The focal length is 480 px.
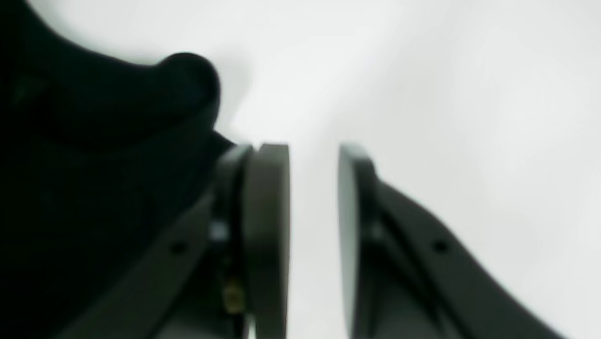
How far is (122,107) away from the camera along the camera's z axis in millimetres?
298

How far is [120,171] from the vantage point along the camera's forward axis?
28.8 centimetres

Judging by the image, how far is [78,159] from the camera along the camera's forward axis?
288mm

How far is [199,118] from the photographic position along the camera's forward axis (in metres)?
0.298
